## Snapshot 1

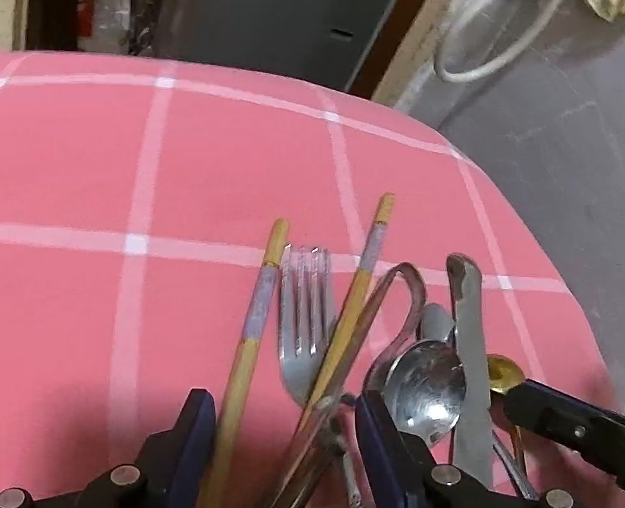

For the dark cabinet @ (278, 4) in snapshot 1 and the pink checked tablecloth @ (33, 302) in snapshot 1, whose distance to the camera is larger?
dark cabinet

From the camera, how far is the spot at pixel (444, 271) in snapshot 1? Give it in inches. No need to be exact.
8

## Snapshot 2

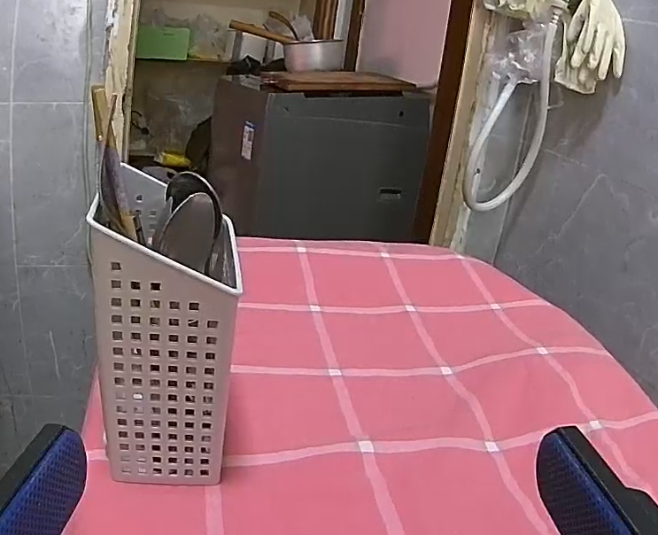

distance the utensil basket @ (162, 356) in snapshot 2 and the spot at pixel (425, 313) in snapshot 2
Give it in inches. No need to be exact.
14

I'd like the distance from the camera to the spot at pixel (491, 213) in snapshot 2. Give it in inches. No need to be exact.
46

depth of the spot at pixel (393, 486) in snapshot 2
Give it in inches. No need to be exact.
13

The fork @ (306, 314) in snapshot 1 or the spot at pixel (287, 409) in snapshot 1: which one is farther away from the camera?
fork @ (306, 314) in snapshot 1

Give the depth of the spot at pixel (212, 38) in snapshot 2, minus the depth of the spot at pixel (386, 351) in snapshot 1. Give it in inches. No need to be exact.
73

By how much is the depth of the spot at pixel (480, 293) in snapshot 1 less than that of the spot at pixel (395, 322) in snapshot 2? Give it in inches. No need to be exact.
13

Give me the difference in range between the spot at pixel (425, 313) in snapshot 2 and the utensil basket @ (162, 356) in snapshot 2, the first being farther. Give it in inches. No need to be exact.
12

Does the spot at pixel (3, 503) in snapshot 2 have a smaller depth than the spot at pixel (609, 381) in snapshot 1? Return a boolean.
True

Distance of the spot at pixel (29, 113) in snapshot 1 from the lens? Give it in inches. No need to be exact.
6

